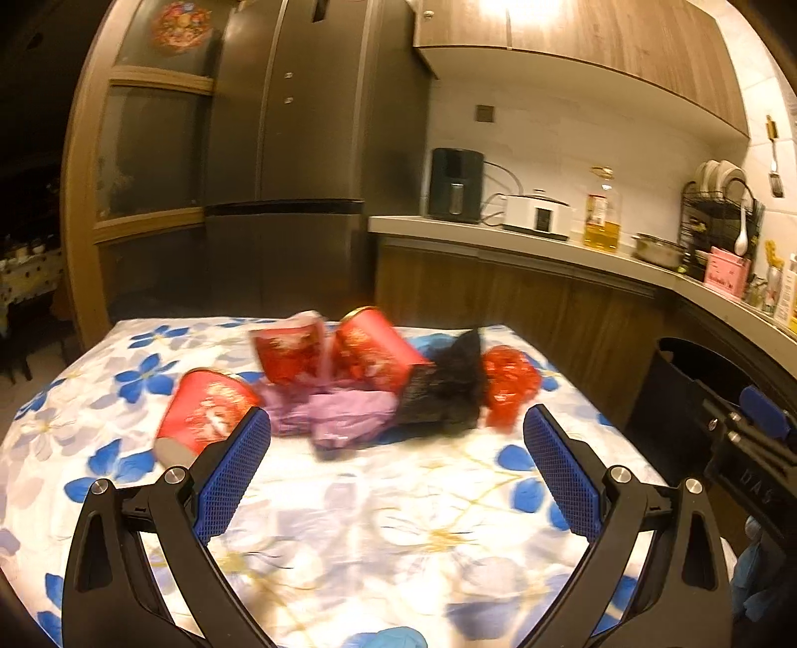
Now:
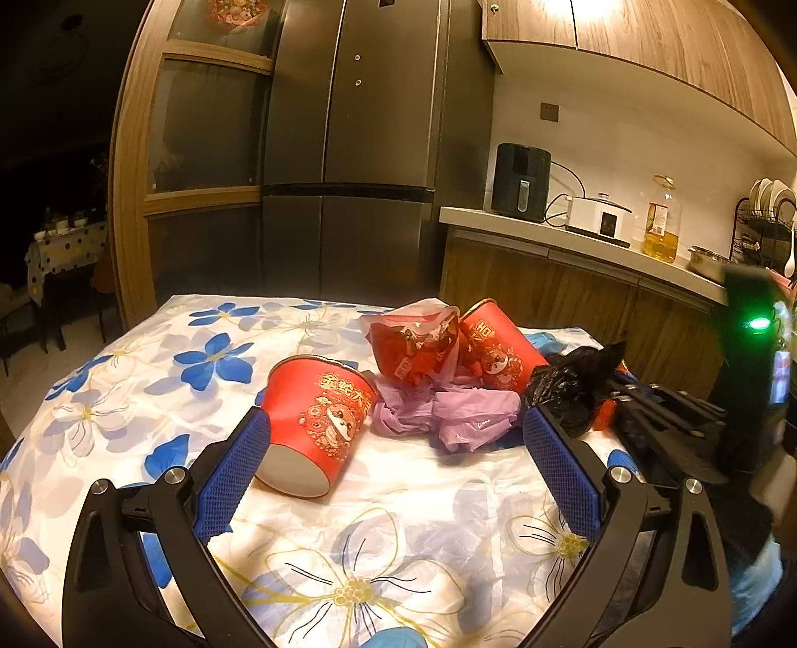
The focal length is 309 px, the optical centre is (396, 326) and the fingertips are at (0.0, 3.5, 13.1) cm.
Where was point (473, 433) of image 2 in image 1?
[337, 430]
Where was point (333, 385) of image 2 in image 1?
[217, 391]
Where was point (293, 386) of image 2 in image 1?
[186, 393]
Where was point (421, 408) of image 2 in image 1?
[297, 410]
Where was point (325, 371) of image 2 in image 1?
[212, 380]
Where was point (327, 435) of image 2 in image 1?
[205, 431]
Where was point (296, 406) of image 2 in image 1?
[184, 409]
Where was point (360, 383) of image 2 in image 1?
[243, 389]
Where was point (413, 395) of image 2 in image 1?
[292, 398]
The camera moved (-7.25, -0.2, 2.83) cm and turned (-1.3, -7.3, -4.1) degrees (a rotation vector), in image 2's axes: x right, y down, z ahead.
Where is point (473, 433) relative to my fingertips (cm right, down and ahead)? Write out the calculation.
Same point in image 1: (337, 430)
Lens distortion: too large to triangulate
Depth by eye ≈ 19.4 cm
Right of the camera ≈ 5.2 cm
Down from the camera ≈ 7.2 cm
Offset = (right, down, depth) - fingertips = (5.2, 7.2, 19.4) - (0.0, 3.5, 13.1) = (5.2, 3.7, 6.3) cm
Would closing now pinch that exact spot? no
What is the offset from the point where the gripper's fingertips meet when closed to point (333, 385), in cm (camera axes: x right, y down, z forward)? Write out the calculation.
Same point in image 1: (217, 391)
Lens distortion: too large to triangulate
Depth by eye ≈ 19.5 cm
Right of the camera = (x - centre x) · depth / focal length = (333 - 396) · 19.5 / 309 = -4.0 cm
Down from the camera = (y - centre y) · depth / focal length = (385 - 326) · 19.5 / 309 = 3.7 cm
Offset = (right, down, depth) - fingertips = (-4.0, 3.7, 19.5) - (0.0, 3.5, 13.1) = (-4.0, 0.2, 6.4) cm
Would closing now pinch that exact spot? no
